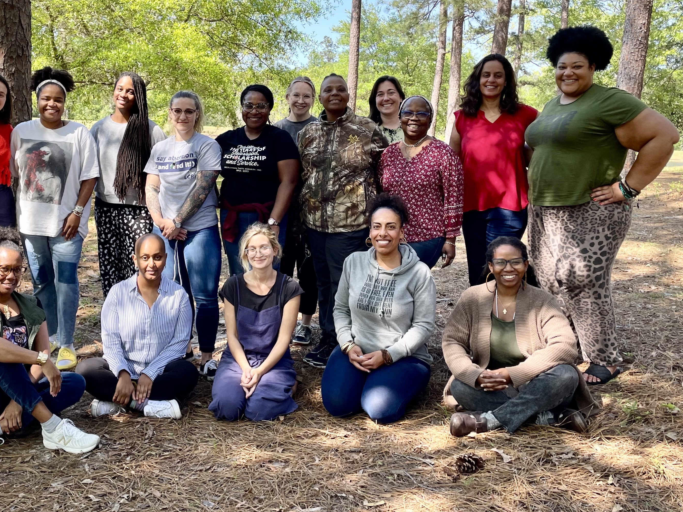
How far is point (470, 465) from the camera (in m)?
3.04
